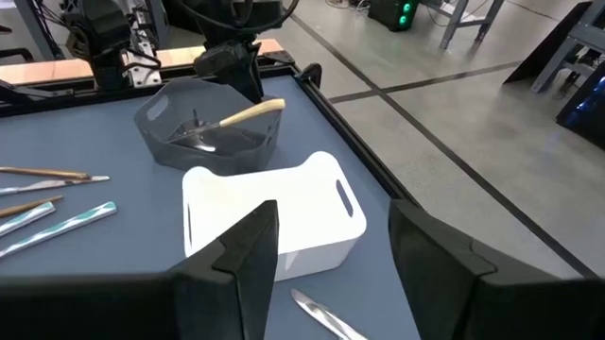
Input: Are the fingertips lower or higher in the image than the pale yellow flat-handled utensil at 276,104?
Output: lower
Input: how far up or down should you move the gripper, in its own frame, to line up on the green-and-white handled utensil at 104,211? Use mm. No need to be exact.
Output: 142 millimeters down
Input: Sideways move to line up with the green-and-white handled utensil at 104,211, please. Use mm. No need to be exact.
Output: 276 millimeters to the left
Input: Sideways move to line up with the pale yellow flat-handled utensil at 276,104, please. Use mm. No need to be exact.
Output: 51 millimeters to the left
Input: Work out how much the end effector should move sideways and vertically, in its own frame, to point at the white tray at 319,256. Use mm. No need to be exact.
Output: 9 millimeters to the right, 159 millimeters down
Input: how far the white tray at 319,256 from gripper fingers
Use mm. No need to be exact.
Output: 251 millimeters
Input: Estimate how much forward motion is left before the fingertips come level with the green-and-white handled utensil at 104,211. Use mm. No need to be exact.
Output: 268 millimeters
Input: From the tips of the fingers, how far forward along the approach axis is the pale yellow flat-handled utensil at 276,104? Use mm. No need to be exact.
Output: 384 millimeters
